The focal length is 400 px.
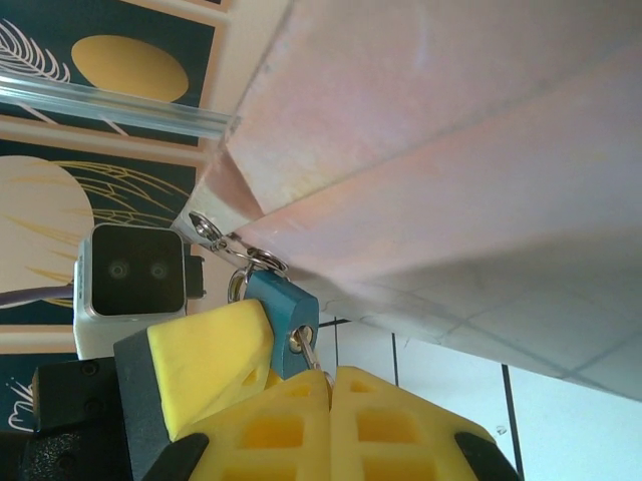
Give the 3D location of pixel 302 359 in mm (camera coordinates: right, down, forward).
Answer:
(-5, 33, 115)

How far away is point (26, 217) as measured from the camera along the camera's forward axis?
640 millimetres

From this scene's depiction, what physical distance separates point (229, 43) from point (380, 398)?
25.62 inches

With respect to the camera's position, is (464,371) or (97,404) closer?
(97,404)

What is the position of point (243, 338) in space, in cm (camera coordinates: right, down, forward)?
(-2.2, 2.6, 11.1)

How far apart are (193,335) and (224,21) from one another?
0.582m

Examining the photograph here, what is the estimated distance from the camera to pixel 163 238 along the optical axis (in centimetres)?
18.9

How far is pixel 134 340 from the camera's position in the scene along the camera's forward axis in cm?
12.6

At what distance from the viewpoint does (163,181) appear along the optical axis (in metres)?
0.741

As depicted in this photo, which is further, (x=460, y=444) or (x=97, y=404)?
(x=97, y=404)

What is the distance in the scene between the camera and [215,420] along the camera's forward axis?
6.8 cm

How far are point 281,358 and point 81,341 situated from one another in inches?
4.56

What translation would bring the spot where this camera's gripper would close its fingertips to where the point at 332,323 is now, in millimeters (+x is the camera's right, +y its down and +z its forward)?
(10, 43, 295)

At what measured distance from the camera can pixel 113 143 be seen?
722 millimetres

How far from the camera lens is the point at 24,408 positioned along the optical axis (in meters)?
0.578

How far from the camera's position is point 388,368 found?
0.964 ft

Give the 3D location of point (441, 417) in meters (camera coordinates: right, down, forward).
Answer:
(0.021, 0.029, 0.067)

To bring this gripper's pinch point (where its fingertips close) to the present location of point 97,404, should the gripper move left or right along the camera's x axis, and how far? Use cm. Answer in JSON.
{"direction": "left", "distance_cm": 8.4}

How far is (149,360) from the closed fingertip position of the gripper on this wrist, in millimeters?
57

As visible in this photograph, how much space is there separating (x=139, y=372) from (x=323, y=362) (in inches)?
11.76

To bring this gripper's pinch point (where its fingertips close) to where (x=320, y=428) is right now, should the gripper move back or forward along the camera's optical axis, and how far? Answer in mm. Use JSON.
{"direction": "back", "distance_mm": 28}

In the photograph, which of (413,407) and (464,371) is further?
(464,371)

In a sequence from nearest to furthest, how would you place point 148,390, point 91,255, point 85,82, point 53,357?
point 148,390 < point 91,255 < point 53,357 < point 85,82

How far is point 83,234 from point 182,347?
66.3 centimetres

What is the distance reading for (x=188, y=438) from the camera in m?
0.063

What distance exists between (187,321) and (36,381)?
7.0 centimetres

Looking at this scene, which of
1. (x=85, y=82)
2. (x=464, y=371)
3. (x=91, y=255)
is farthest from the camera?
(x=85, y=82)
